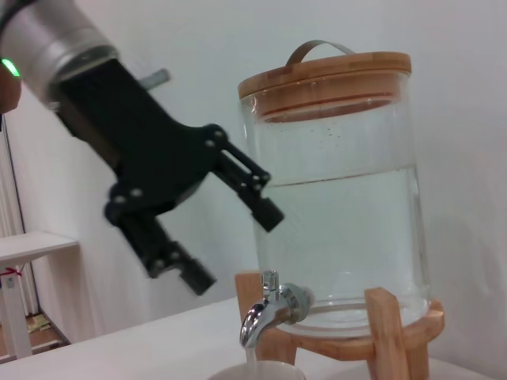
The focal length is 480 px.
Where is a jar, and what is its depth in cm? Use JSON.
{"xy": [341, 205], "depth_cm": 38.6}
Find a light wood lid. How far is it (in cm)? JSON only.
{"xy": [326, 79], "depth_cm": 37.2}
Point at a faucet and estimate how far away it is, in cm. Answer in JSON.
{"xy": [265, 310], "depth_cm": 38.6}
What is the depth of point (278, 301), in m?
0.391
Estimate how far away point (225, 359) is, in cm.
65.2
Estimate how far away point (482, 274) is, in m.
0.506
